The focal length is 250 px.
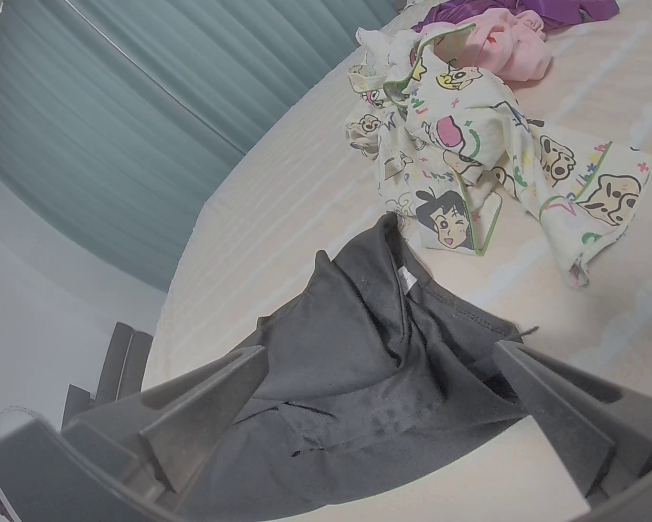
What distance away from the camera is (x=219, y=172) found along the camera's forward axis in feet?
5.304

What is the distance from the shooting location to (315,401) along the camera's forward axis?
0.192m

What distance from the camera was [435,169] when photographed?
0.172 meters

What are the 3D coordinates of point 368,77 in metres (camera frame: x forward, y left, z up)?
(0.238, -0.042, 0.212)

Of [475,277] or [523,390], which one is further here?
[475,277]

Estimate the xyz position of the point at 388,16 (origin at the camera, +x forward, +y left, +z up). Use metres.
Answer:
(1.013, -0.307, 1.447)

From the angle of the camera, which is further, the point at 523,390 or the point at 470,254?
the point at 470,254

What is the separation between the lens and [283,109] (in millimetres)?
1377

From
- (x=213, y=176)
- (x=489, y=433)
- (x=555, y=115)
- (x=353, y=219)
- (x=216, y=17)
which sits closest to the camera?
(x=489, y=433)

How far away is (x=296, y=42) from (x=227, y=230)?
1.211 meters

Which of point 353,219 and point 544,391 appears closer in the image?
point 544,391

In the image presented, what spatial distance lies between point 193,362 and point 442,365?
0.475 metres

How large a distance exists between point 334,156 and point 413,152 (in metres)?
0.240

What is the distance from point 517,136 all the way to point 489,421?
174 millimetres

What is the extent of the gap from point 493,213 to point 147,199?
2.157m

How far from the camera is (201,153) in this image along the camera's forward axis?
59.27 inches

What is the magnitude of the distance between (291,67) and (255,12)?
15.20 inches

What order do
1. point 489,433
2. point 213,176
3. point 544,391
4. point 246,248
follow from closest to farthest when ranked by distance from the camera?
point 544,391 < point 489,433 < point 246,248 < point 213,176

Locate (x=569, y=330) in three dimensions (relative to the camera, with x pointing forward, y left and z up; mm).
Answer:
(97, -132, -45)

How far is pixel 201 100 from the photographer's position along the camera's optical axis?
4.147ft

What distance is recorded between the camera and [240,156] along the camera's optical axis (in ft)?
5.102

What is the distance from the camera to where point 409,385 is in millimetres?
140

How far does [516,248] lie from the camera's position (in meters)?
0.140
